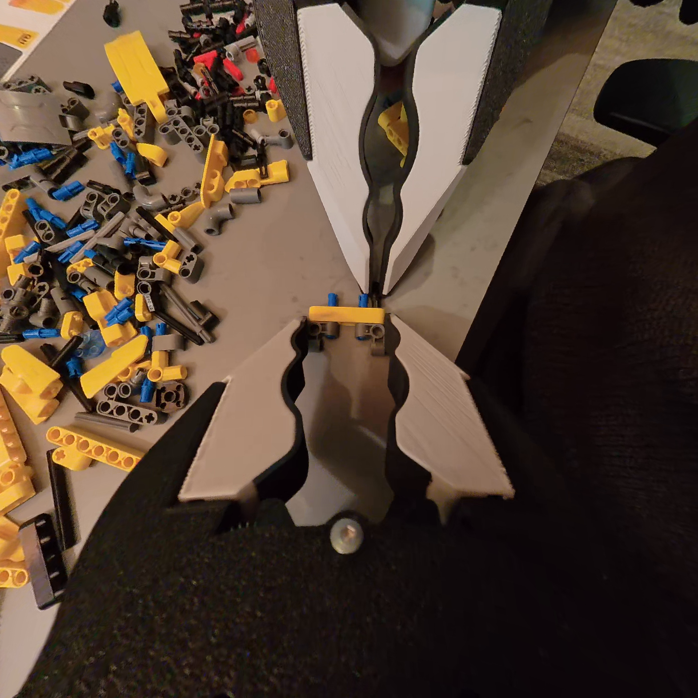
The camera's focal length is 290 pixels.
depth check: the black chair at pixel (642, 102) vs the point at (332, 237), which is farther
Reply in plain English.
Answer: Given the black chair at pixel (642, 102) and the point at (332, 237), the farther one from the lens is the black chair at pixel (642, 102).
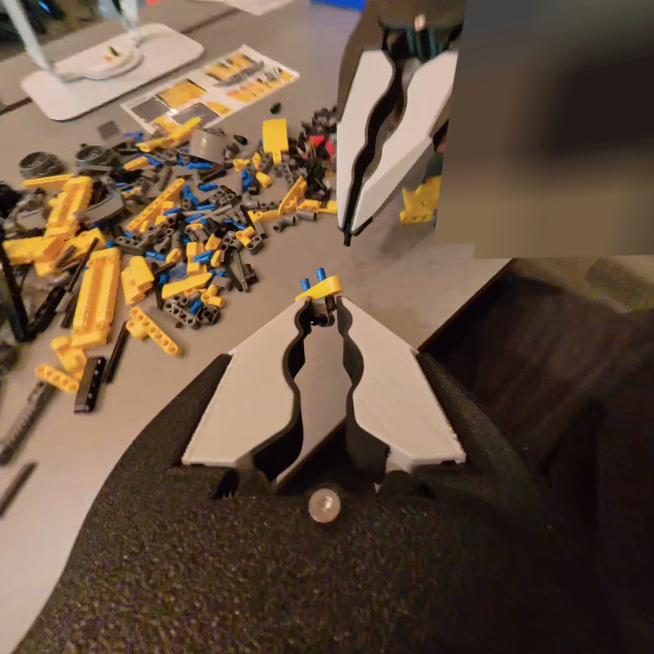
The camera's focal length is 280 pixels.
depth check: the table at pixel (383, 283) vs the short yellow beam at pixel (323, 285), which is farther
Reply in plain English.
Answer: Given the table at pixel (383, 283) and the short yellow beam at pixel (323, 285), the farther one from the lens is the table.
